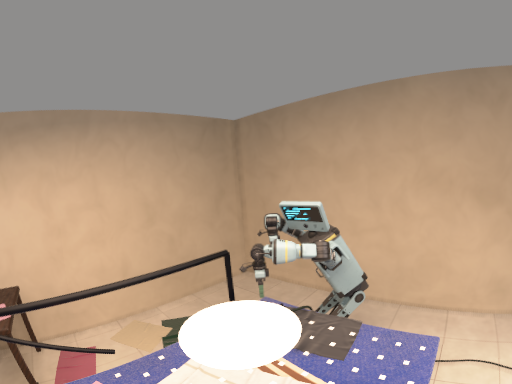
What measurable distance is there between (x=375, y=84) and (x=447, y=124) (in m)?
0.926

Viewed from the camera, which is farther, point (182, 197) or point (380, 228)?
point (182, 197)

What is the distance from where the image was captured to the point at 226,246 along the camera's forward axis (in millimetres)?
3900

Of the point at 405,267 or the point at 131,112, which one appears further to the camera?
the point at 131,112

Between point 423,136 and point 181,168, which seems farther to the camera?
point 181,168

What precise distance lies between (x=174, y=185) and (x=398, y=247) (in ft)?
9.541

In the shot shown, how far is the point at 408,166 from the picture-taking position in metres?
2.309

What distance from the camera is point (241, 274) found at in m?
4.086

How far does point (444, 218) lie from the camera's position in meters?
2.071

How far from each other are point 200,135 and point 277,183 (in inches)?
52.50

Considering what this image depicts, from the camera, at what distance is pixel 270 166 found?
3.627 meters

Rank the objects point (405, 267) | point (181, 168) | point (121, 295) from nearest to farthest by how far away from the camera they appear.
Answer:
point (405, 267) < point (121, 295) < point (181, 168)

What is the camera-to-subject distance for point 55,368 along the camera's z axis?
1.423m

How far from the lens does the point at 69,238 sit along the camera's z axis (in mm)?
2213

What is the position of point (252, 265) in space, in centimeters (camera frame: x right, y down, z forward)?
(-1.7, 35.6, 117.7)

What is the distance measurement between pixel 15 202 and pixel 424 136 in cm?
434.0

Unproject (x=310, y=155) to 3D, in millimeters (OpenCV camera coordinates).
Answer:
(702, -470, 3149)

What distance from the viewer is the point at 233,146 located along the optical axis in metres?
4.041

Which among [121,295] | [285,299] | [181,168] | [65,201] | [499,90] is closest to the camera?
[499,90]

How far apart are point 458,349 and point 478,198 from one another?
1460 mm

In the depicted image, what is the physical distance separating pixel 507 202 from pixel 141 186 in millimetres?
4127

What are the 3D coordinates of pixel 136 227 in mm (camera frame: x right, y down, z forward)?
(-1483, 440, 2841)

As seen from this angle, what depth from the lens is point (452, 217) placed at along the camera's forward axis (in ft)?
6.587
